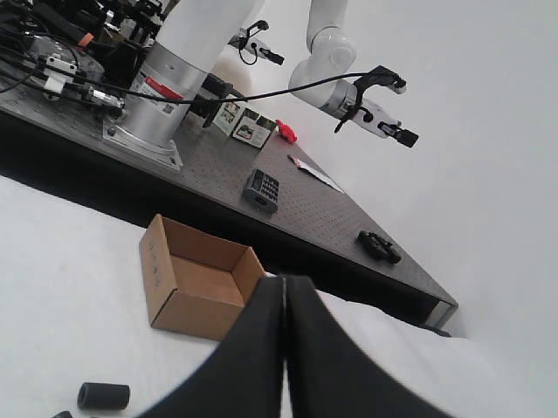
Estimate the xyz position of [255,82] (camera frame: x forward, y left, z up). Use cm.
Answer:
(217.2, 12.0, 64.6)

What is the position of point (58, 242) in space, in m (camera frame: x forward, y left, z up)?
(0.460, 0.232, -0.035)

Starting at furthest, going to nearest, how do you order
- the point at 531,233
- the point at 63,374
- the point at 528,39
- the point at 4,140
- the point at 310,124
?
the point at 310,124 > the point at 528,39 > the point at 531,233 > the point at 4,140 > the point at 63,374

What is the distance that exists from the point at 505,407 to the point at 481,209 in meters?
0.45

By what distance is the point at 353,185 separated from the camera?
4.855 ft

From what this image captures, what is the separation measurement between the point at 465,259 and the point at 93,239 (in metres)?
0.86

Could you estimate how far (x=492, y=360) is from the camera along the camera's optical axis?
3.022 ft

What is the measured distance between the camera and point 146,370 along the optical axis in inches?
14.92

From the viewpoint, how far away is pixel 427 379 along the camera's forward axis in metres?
0.70

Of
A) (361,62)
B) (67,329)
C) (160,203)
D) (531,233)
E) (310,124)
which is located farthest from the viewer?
(310,124)

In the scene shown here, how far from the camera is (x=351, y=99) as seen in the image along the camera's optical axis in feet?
2.79

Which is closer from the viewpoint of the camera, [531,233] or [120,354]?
[120,354]

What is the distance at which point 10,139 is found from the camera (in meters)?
0.55

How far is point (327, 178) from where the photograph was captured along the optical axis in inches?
58.89

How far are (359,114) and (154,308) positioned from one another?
591 millimetres

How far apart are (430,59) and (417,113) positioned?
0.594 feet

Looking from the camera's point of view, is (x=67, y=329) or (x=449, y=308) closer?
(x=67, y=329)

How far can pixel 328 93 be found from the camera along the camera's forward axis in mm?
832

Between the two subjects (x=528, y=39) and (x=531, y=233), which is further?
(x=528, y=39)

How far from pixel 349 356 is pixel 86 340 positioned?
349 mm

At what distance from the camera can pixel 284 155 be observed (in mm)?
1419

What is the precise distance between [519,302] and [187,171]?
0.73 metres

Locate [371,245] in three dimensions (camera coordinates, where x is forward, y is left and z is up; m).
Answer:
(0.949, -0.203, -0.080)
